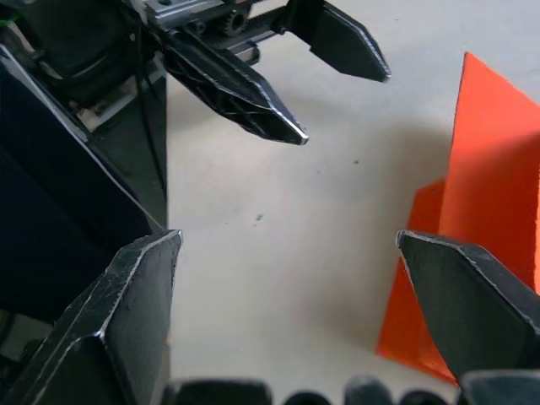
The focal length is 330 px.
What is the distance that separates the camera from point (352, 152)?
0.21 meters

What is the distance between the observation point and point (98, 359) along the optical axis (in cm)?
5.6

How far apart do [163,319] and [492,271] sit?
7.6 cm

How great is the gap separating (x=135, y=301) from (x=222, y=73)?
3.96 inches

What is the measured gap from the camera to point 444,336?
78 millimetres

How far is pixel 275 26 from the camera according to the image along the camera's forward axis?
0.627 ft

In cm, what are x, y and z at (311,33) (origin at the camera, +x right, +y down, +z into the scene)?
(2.4, -9.5, 18.8)

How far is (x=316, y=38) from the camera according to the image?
0.614 feet

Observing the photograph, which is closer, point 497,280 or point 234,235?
point 497,280

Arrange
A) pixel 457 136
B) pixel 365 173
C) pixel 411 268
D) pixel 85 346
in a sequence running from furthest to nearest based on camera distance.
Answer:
pixel 365 173
pixel 457 136
pixel 411 268
pixel 85 346

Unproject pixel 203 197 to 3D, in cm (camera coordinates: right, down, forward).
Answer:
(-4.5, -0.1, 22.5)

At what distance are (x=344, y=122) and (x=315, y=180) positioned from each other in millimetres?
50

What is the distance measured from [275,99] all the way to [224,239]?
9.7 cm

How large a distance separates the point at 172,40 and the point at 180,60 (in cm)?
1.1

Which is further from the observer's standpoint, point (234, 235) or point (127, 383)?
point (234, 235)

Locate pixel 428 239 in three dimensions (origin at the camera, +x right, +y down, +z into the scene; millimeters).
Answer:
(42, 11, 88)

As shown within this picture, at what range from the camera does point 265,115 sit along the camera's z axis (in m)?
0.13

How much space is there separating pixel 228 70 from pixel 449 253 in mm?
106

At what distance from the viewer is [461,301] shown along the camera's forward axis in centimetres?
7.2

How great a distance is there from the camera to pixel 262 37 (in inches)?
7.50

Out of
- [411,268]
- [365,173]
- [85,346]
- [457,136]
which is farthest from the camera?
[365,173]

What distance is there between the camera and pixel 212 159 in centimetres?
24.3

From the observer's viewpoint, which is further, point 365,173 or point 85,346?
point 365,173
